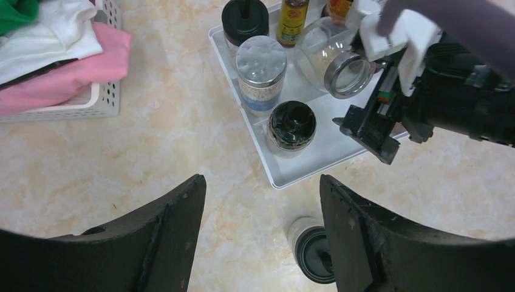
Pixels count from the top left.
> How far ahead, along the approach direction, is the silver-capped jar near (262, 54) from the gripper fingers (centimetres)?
18.2 centimetres
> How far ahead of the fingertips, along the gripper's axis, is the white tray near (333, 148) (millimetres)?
193 millimetres
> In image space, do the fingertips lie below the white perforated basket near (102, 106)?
yes
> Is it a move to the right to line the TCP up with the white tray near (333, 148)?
yes
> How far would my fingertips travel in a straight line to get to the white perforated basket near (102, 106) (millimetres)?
344 millimetres
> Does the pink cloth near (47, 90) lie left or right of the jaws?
left
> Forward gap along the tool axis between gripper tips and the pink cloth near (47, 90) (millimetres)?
186 millimetres
